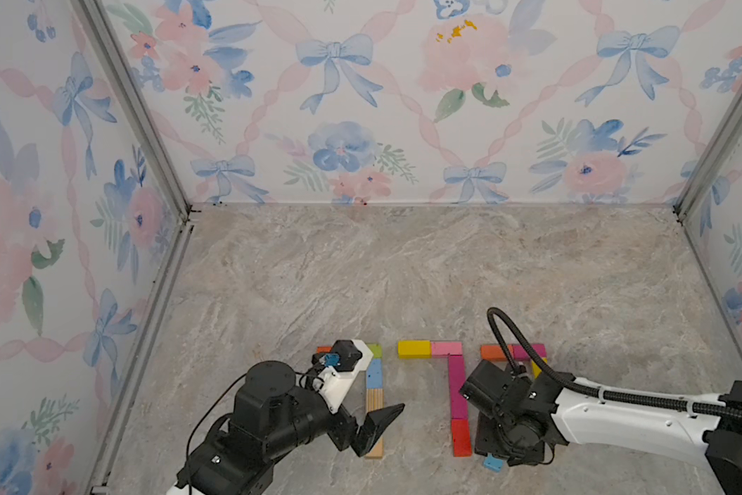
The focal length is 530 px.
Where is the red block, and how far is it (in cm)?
(460, 429), 89.6 cm
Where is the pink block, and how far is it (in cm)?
(439, 348), 99.4 cm
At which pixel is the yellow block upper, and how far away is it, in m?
(406, 349), 0.994 m
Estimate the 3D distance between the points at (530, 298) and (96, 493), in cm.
85.1
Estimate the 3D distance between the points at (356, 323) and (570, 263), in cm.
47.9
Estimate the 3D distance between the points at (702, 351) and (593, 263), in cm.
26.6
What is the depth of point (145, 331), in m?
1.077
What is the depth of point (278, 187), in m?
1.237
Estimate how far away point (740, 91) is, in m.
1.024
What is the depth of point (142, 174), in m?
1.111
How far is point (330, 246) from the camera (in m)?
1.163
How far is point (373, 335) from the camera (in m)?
1.023
